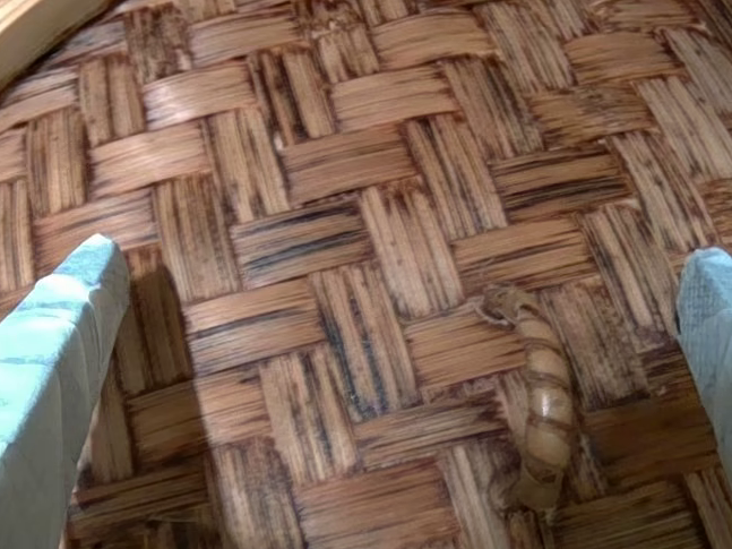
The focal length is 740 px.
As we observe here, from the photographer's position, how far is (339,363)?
133 mm

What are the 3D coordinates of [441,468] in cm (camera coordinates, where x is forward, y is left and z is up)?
(12.5, -1.3, -3.3)

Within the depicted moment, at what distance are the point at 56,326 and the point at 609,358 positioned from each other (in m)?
0.094

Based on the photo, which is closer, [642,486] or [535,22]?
[642,486]

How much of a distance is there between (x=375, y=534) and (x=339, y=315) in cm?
4.0

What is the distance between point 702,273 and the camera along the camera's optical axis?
0.406ft

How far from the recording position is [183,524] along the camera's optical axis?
0.122 m

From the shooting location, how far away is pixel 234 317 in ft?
0.449

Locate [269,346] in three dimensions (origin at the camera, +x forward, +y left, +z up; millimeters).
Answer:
(134, 18, -13)

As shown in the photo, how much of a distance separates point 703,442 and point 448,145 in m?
0.074

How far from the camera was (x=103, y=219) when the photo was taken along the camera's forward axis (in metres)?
0.150

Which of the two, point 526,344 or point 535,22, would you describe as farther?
point 535,22

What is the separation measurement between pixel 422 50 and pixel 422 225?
4.6 cm

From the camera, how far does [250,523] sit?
12.2 centimetres

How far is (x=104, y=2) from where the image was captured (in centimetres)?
18.1

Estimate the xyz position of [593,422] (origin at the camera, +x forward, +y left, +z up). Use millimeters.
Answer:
(128, -40, -26)

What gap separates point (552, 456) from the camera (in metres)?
0.113

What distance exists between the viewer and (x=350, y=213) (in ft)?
0.479

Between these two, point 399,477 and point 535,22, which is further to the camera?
point 535,22

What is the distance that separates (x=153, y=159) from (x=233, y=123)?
19mm

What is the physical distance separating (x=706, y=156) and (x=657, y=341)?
0.044m
